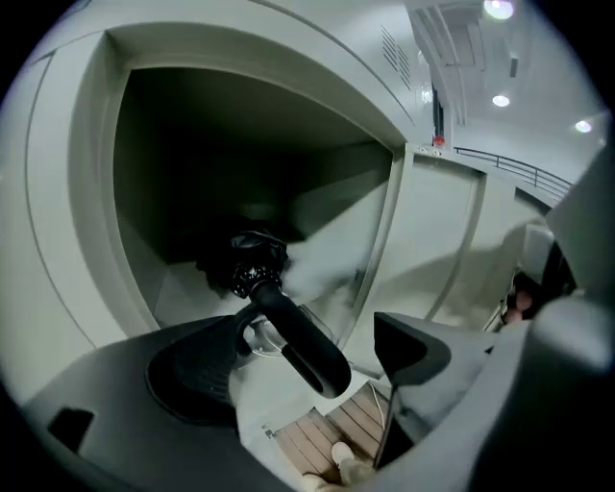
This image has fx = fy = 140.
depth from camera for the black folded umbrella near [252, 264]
148 mm

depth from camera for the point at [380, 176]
206 mm

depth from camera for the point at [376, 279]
195 mm

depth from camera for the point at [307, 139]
230 mm

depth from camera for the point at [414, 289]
171 mm

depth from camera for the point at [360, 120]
95 mm

